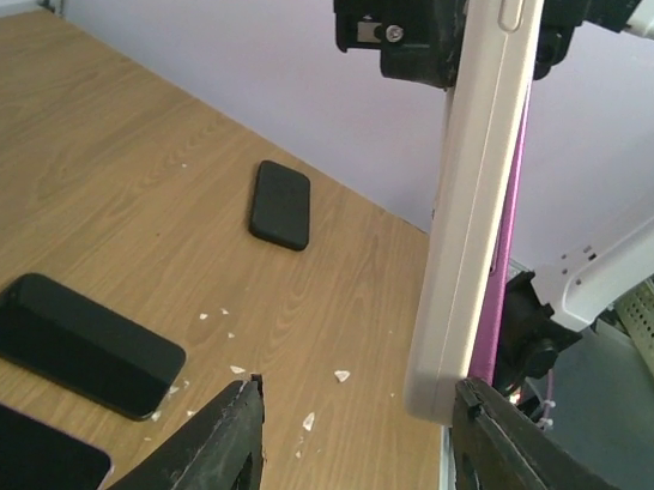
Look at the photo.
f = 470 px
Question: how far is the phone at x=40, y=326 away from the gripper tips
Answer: 0.354 m.

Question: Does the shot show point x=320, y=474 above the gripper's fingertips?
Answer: No.

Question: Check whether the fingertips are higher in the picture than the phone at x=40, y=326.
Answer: No.

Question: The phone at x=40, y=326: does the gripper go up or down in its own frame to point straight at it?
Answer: Down.

